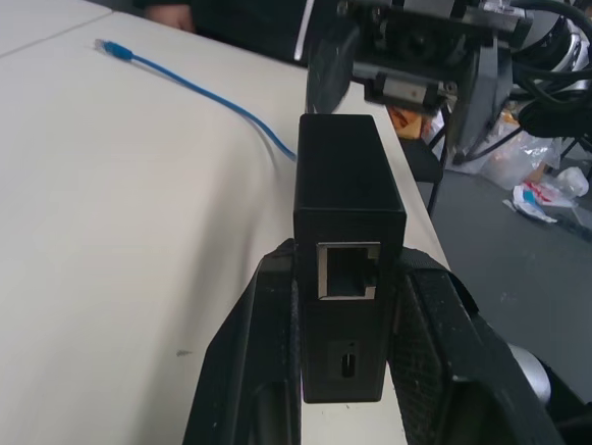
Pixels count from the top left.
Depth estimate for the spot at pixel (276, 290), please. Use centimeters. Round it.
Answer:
It's roughly 8 centimeters from the lens.
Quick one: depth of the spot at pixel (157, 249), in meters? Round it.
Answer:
That's 0.23 meters.
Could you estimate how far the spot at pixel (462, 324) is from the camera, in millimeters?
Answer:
The camera is 64 millimeters from the spot at pixel (462, 324).
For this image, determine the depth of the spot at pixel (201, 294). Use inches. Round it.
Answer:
Somewhere near 8 inches.
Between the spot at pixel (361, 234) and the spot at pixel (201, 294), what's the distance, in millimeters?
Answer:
Roughly 157 millimeters in a straight line.
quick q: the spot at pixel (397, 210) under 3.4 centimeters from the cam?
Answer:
No.
